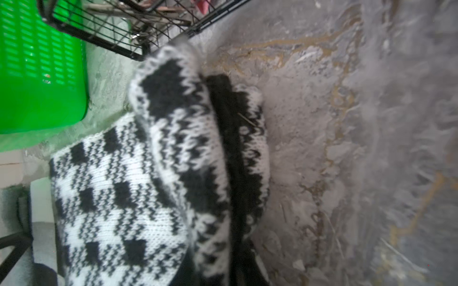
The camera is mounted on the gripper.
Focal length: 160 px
sideways and up-down gripper shift to the green basket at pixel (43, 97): 0.22 meters to the left; 0.05 meters up.
sideways and up-down gripper shift to the cloth at pixel (134, 240): 0.07 meters to the left; 0.03 meters down.
axial distance tip to the green basket: 0.13 meters.
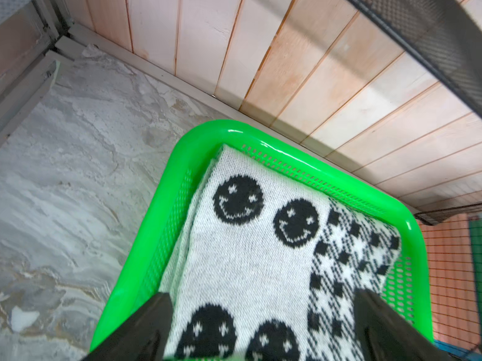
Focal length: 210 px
axial distance tip to the green basket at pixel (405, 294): 0.13 meters.
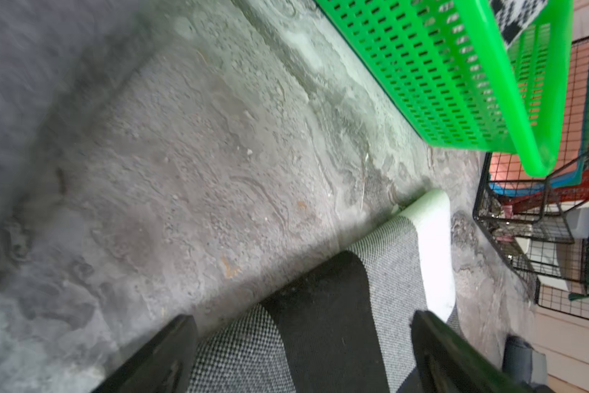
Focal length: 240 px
axial distance tip to the cloth at pixel (322, 338): 0.03 meters.
